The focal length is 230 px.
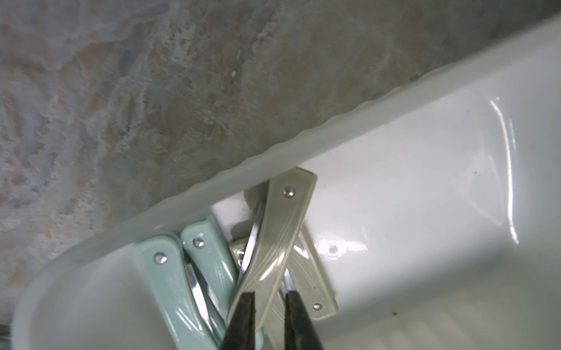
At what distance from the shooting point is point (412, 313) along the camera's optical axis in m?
0.163

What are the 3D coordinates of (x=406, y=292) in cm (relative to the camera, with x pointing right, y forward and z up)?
(8.4, 15.8, -7.4)

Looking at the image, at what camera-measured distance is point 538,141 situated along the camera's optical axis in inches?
5.24

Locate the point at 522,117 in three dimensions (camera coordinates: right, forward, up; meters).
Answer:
(0.128, 0.128, 0.029)

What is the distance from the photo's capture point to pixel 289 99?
119mm

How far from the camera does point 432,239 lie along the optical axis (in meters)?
0.147

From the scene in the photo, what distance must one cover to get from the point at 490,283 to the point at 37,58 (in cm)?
29.2

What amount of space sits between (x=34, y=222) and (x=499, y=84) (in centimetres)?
26.8

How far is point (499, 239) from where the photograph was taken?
0.151 metres

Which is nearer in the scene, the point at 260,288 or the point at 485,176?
the point at 260,288

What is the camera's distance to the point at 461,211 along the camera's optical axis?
14.3 centimetres

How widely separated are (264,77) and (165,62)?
0.050 meters

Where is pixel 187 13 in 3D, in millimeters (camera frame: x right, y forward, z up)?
(-44, 105, 72)

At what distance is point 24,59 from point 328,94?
0.152 m

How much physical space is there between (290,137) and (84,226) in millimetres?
131

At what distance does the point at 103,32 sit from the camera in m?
0.104

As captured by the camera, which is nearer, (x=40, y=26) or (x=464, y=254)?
(x=40, y=26)

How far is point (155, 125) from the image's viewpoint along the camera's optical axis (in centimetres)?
11.7

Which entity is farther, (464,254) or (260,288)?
(464,254)

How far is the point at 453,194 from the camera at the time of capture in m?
0.139

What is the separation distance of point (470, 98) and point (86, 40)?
0.194 meters

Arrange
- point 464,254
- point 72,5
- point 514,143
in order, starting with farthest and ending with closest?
point 464,254
point 514,143
point 72,5

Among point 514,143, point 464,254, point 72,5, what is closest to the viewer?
point 72,5
